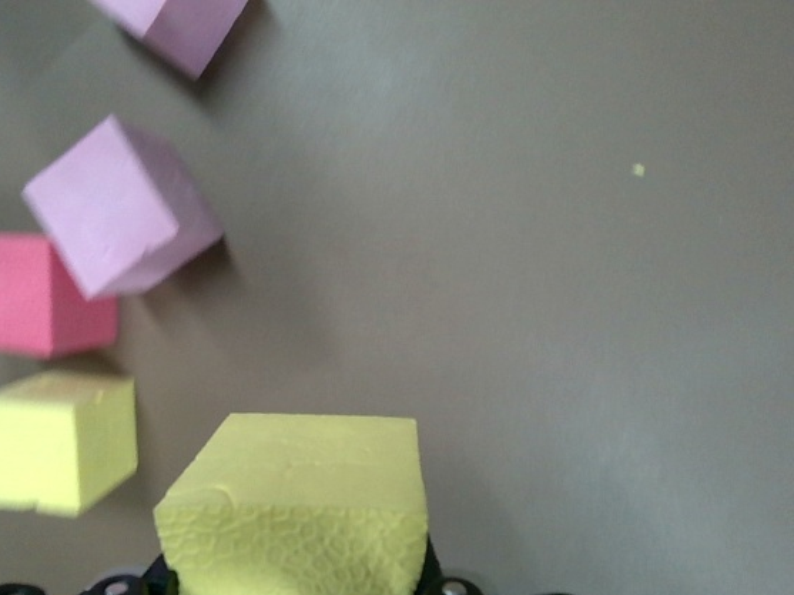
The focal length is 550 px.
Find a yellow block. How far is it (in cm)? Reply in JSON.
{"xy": [291, 527], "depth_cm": 11.6}
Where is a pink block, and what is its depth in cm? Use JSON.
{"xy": [16, 300], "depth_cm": 28.0}
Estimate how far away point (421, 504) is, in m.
0.118
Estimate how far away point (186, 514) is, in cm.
11.8
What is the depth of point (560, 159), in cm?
28.5
